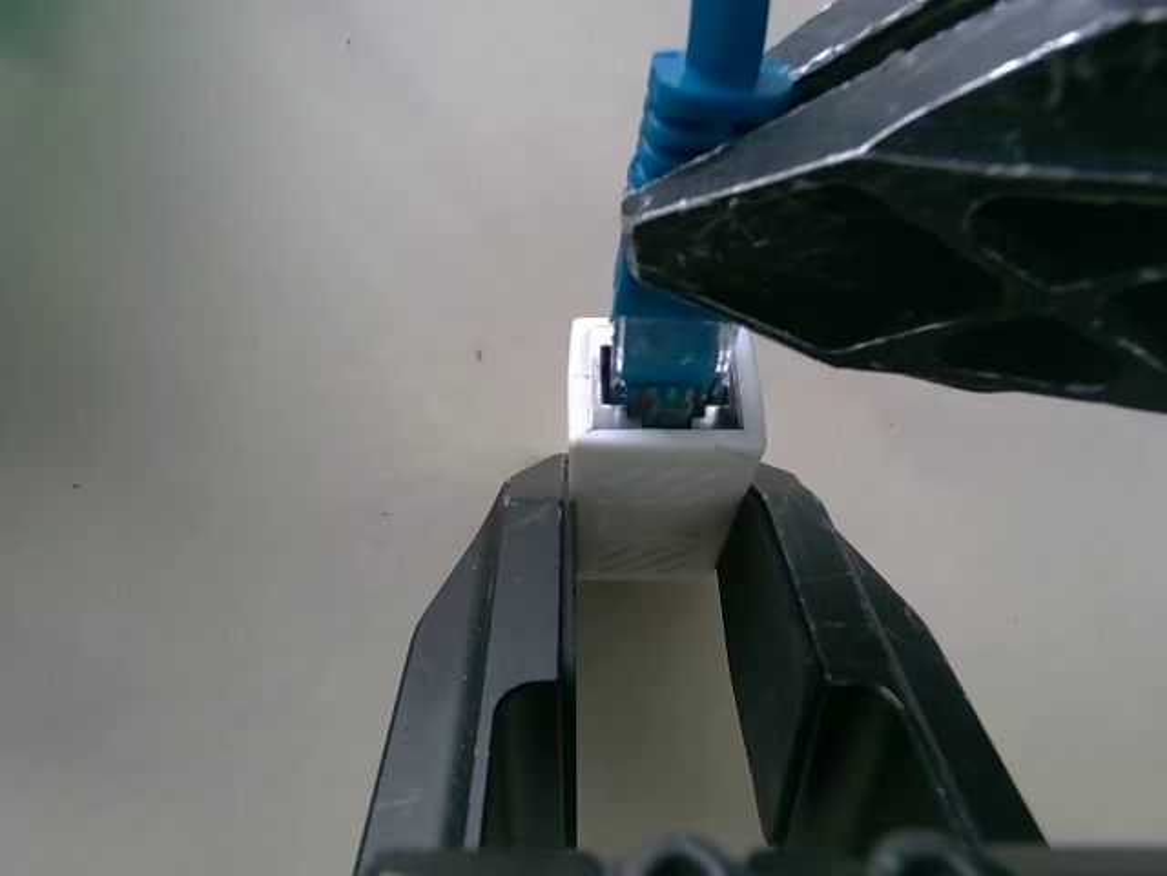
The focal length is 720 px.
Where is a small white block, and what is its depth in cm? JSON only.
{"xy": [659, 493], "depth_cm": 8.1}
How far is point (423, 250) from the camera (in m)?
0.12
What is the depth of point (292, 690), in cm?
9.3
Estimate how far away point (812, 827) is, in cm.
6.4
